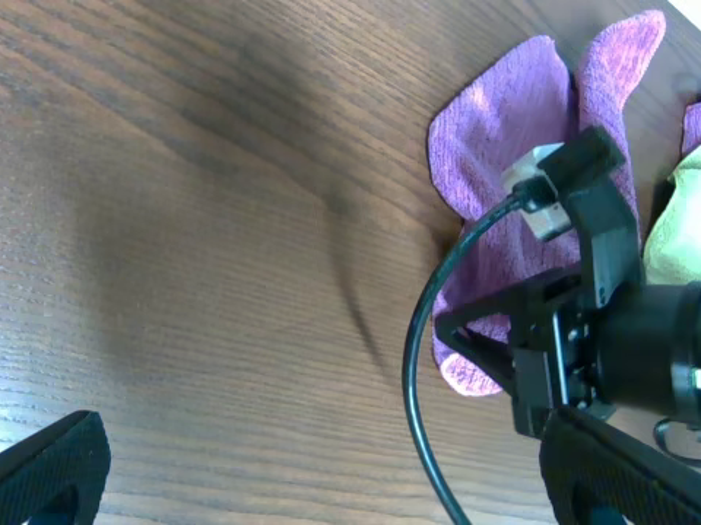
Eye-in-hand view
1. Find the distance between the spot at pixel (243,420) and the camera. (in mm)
238
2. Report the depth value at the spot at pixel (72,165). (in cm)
21
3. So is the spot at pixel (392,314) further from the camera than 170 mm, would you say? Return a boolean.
True
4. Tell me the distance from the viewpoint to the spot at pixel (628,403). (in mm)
209
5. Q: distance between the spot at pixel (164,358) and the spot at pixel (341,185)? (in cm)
14
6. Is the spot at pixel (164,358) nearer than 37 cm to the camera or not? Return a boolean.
True
